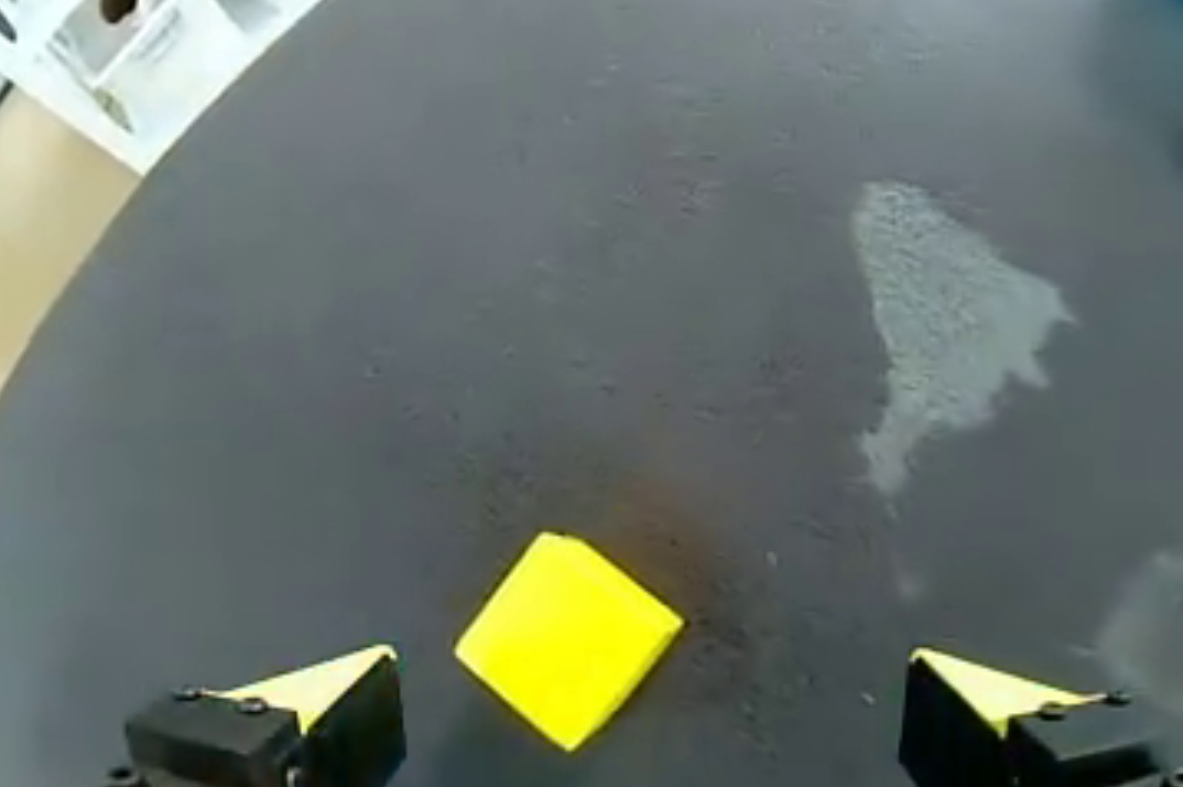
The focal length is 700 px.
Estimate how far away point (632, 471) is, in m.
0.16
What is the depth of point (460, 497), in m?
0.16
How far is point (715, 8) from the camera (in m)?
0.19
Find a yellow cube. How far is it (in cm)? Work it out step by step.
Position in the image: (570, 633)
Edges: (501, 586), (630, 690)
Apparent size = sqrt((630 - 501)^2 + (690 - 586)^2) = 166 px
Real size: about 3.1 cm
Distance from the camera = focal length * real size / apparent size = 700 * 3.1 / 166 = 13.1 cm
